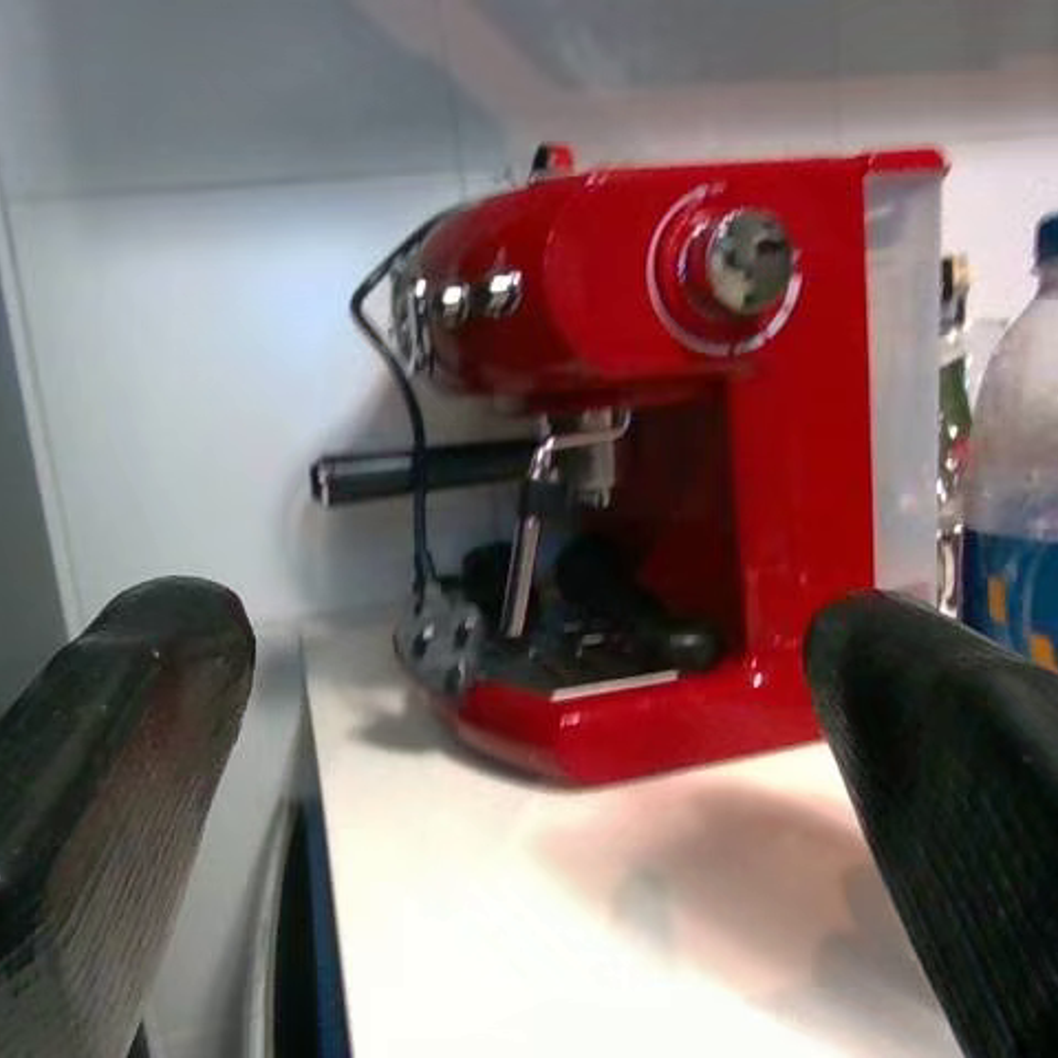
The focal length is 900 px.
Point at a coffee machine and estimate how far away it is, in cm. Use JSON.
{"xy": [710, 340], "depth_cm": 39.7}
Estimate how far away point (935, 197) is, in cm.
41.6
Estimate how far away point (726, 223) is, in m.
0.375
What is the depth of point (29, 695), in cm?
7.2
